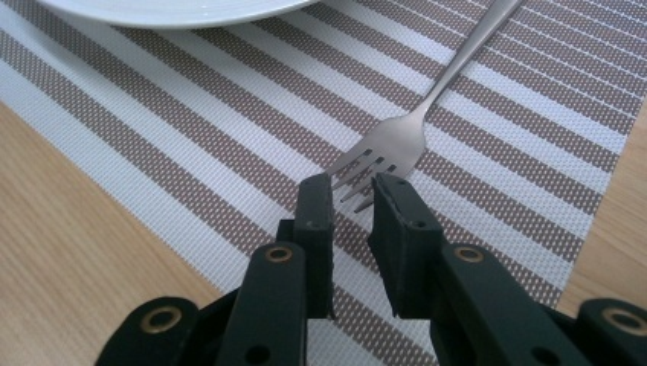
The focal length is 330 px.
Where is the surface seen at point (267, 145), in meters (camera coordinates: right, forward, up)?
(-0.023, 0.141, 0.016)

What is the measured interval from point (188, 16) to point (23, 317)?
12.1 cm

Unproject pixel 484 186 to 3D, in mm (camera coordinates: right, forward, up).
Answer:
(65, 133, -2)

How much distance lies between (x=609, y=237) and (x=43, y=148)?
23.2 cm

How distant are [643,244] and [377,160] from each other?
10.4cm

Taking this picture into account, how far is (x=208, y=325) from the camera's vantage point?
6.1 centimetres

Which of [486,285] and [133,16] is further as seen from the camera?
[133,16]

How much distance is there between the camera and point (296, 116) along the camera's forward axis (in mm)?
147

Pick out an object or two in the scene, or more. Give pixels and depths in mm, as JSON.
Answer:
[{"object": "fork", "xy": [397, 141], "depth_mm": 141}]

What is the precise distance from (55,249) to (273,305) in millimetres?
115

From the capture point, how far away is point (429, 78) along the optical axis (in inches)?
6.11

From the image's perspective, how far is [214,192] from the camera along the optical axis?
13.2 centimetres

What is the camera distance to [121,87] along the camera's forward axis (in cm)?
15.3

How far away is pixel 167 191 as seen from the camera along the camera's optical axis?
0.132 meters

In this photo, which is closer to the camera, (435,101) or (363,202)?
(363,202)

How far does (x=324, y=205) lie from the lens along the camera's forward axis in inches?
3.25

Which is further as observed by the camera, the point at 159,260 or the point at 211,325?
the point at 159,260

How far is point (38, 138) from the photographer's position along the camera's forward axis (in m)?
0.143
